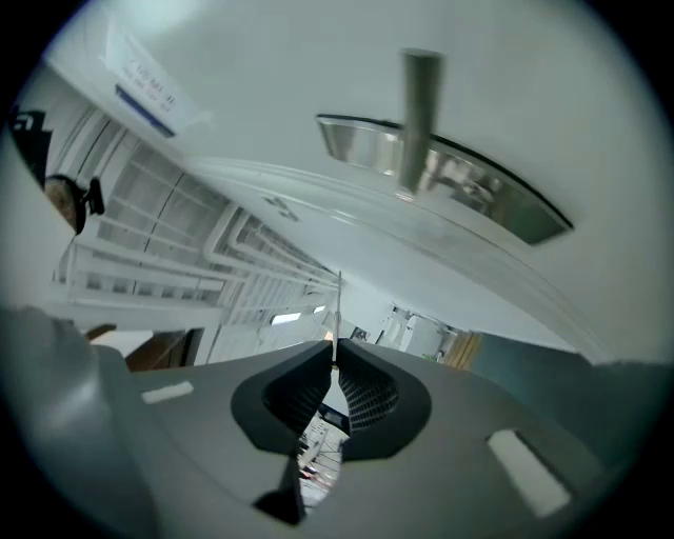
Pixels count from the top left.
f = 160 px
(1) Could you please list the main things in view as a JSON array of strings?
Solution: ["gripper with black fingers", "white door", "shiny metal plate", "metal handle", "sign with printed text", "white railings"]
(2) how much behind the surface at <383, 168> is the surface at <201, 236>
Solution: 1064 millimetres
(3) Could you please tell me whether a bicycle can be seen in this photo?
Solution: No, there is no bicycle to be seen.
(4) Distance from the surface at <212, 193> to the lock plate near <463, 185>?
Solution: 1661 millimetres
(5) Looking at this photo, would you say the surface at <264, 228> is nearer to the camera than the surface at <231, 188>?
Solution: no
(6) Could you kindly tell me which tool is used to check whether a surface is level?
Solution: A spirit level.
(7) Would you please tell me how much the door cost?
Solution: Can't tell from the photo.
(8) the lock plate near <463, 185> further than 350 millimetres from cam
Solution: no
